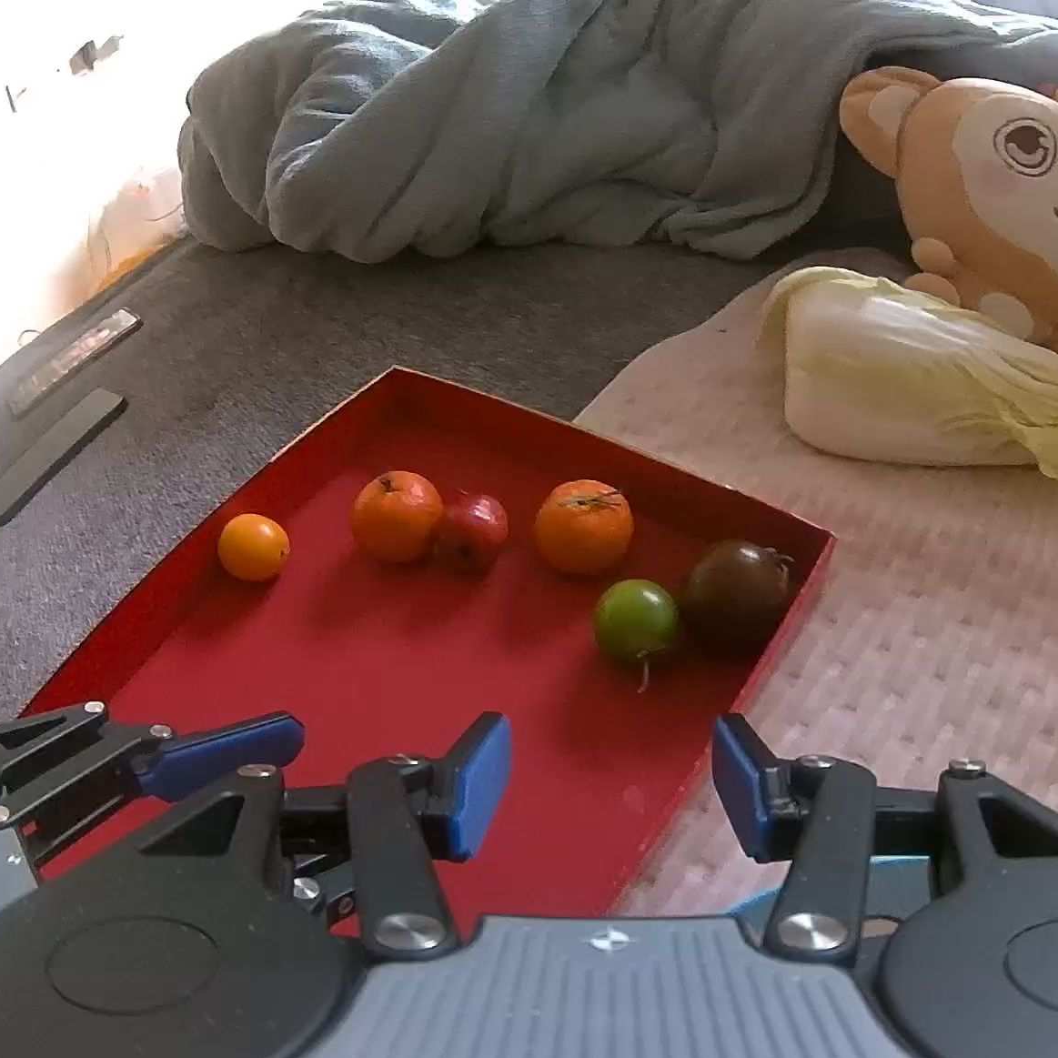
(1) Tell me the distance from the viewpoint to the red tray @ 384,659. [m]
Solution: Around 0.259 m.
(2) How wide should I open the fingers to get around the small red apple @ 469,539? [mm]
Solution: I'd estimate 28 mm.
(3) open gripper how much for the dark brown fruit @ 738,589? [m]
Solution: Roughly 0.036 m.
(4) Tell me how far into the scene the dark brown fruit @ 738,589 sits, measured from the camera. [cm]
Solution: It's about 22.9 cm away.
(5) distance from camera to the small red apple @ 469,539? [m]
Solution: Close to 0.267 m.
